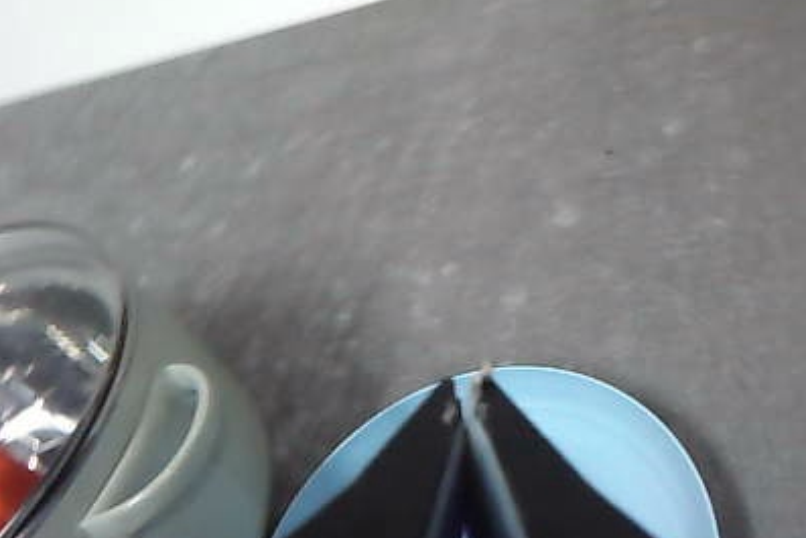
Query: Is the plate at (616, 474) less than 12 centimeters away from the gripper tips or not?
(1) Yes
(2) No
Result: 2
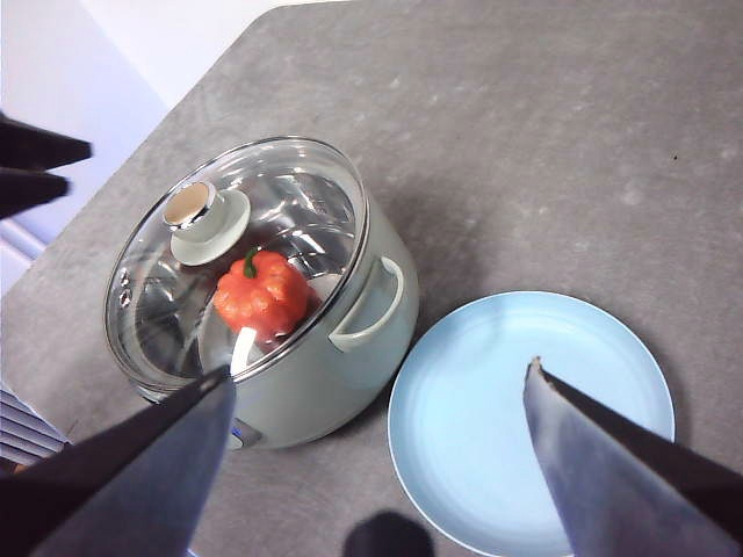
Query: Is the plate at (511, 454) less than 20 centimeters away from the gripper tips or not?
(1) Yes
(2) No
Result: 2
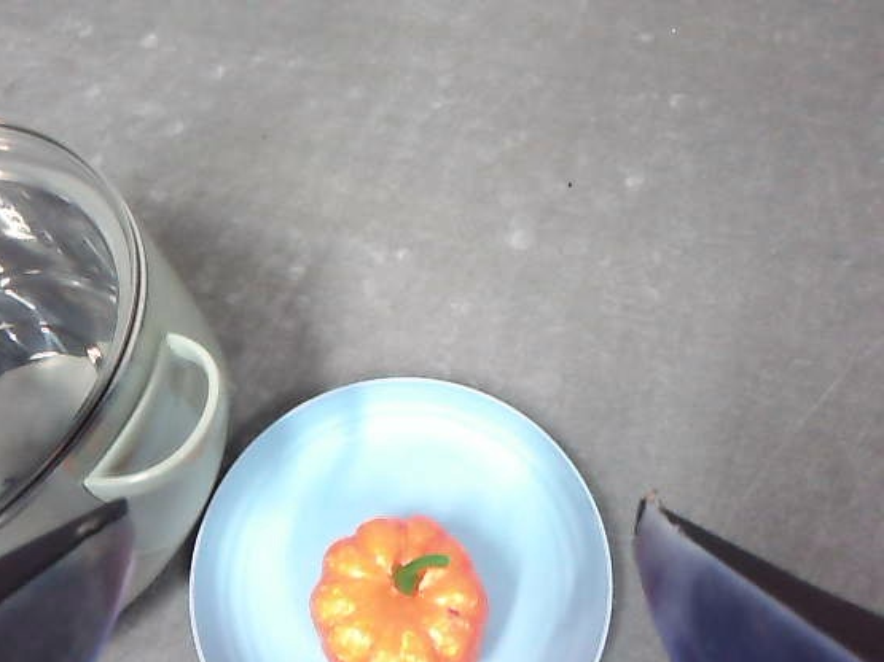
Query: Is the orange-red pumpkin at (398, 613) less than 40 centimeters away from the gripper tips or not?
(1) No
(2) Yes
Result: 2
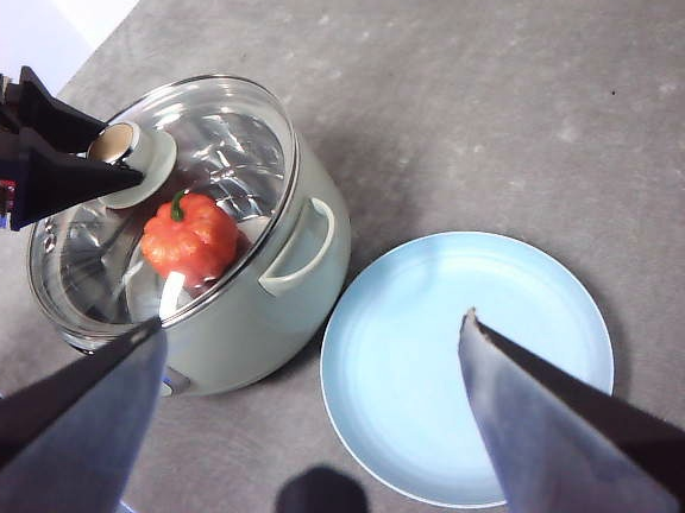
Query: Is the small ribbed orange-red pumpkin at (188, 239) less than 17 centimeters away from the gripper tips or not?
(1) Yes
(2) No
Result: 2
